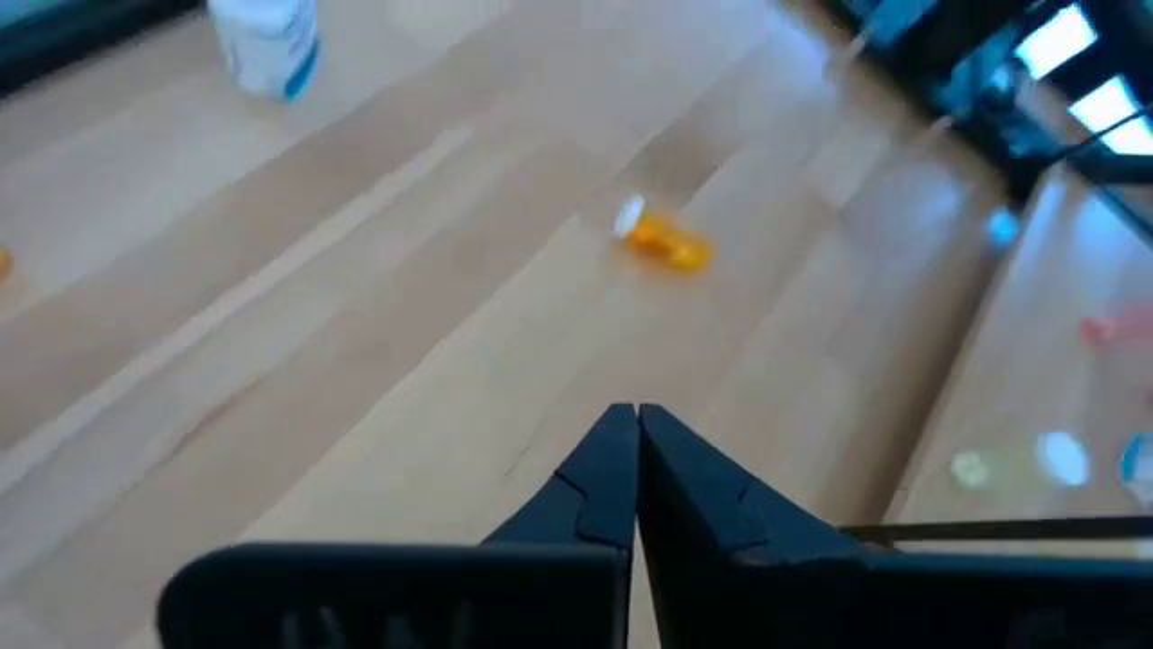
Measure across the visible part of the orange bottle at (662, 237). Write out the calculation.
Physical span ≈ 6.9 cm
Edges: (618, 211), (706, 264)
Span in the image = √((706 − 618)² + (264 − 211)²) = 103 px
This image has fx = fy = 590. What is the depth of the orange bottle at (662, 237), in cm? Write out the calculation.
Distance = focal length × physical span ÷ span in the image = 590 × 6.9 ÷ 103 = 39.5 cm
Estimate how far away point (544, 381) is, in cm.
32.5
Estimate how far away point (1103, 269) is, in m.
0.477
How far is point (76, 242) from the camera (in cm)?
26.6
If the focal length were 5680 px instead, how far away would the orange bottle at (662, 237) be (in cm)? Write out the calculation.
Distance = focal length × physical span ÷ span in the image = 5680 × 6.9 ÷ 103 = 380.5 cm
